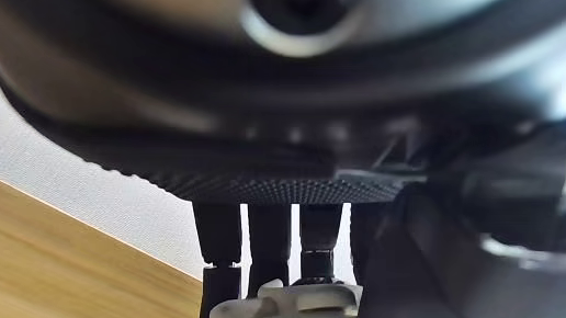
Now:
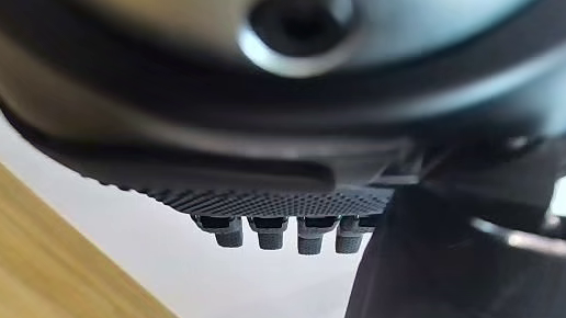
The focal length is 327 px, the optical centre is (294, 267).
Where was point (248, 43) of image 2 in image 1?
moved
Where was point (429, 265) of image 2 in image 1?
on the gripper
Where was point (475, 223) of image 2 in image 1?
moved
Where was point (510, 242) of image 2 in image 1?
moved
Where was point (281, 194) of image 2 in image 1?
on the gripper
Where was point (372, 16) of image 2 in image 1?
moved
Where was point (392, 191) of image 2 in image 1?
on the gripper
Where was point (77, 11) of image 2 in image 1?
on the gripper
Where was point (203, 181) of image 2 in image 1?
on the gripper
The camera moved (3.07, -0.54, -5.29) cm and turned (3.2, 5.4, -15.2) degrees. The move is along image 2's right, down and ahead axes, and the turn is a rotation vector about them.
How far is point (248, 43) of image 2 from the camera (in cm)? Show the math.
Match in image 1: it moved, so can't triangulate
Estimated depth ≈ 4.2 cm
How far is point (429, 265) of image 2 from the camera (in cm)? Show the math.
Match in image 1: it moves with the camera, so can't triangulate
Estimated depth ≈ 5.3 cm
